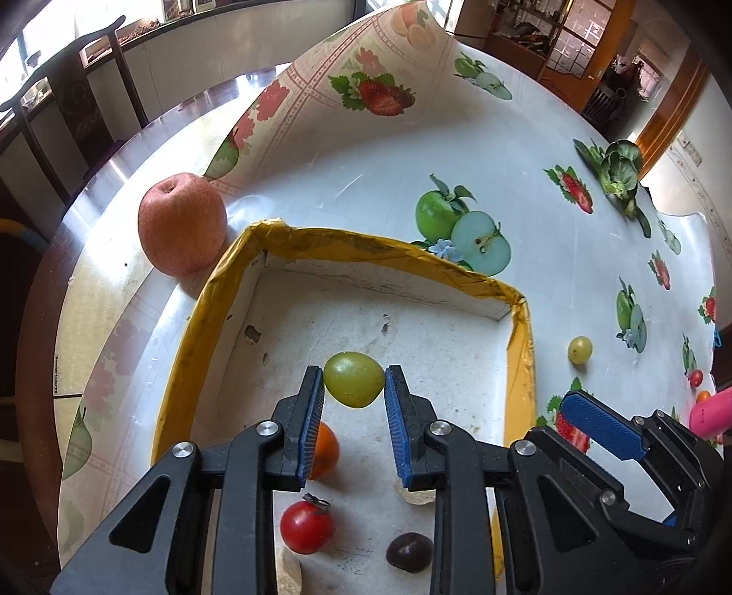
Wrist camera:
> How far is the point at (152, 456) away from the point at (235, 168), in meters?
0.226
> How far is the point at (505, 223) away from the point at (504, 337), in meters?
0.109
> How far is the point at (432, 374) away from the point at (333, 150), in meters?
0.205
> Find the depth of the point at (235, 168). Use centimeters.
21.3
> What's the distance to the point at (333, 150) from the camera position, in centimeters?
23.4
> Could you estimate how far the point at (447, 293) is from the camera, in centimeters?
18.8
